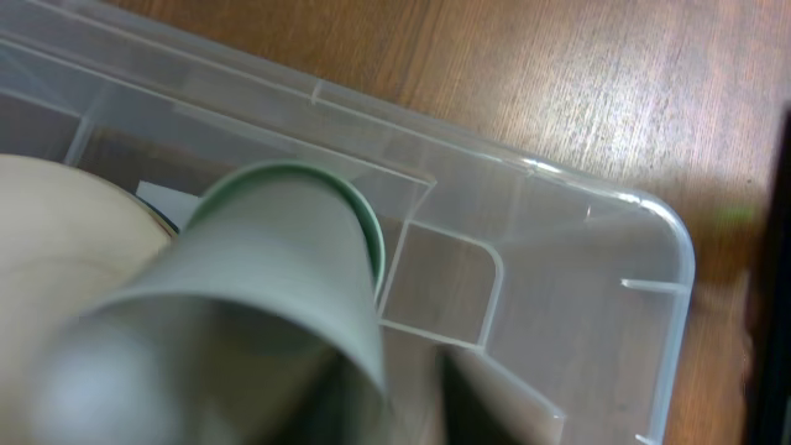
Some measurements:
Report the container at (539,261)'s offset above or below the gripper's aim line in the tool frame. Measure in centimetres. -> down: 7.8
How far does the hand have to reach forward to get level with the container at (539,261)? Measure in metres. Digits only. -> 0.174
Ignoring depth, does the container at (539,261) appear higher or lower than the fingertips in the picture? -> higher
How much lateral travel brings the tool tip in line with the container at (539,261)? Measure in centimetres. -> right: 10.2
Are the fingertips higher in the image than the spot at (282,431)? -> yes
